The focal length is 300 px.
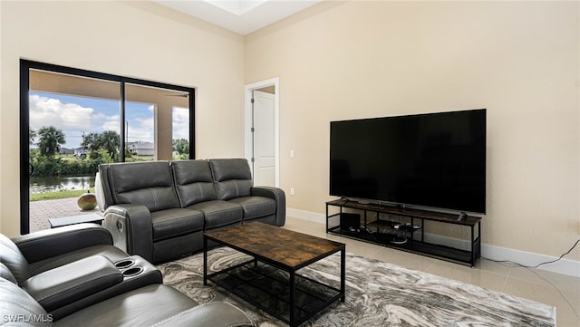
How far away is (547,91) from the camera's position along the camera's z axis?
284 cm

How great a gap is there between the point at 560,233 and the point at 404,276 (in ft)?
5.16

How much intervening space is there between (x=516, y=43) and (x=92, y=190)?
546cm

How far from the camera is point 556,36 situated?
2.80 m

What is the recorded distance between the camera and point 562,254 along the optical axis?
2.81 metres

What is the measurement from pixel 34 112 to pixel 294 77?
3627mm

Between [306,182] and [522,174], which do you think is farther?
[306,182]

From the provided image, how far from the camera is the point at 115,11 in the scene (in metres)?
4.23

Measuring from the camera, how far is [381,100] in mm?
4012

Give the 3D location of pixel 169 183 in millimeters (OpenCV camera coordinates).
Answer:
(-1478, 245, 3664)

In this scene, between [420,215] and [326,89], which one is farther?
[326,89]

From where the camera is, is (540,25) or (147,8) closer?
(540,25)

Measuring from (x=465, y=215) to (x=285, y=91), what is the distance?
336cm

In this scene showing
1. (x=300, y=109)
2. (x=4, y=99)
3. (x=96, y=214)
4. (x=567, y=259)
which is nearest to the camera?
(x=567, y=259)

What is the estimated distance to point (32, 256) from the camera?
189 cm

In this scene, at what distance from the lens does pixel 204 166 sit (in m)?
4.09

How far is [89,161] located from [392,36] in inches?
177

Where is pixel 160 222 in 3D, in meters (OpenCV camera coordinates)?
(-1.27, 0.58, 2.94)

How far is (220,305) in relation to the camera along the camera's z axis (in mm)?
1122

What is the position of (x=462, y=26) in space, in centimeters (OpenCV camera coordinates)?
(192, -152, 331)

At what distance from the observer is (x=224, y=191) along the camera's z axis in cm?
407

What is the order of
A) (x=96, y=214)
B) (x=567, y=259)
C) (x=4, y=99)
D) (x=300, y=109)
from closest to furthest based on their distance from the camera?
(x=567, y=259), (x=4, y=99), (x=96, y=214), (x=300, y=109)

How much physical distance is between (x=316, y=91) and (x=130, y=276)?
3853 mm
